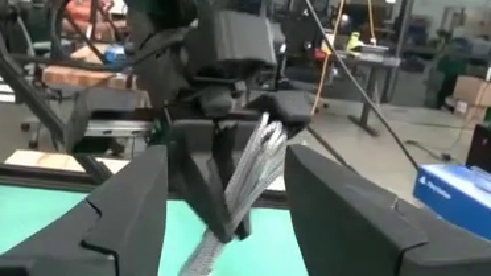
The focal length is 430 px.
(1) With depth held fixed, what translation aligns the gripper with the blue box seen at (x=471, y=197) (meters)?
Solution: 0.271m to the right, 0.195m down
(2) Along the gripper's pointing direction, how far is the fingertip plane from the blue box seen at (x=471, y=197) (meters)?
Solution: roughly 0.277m
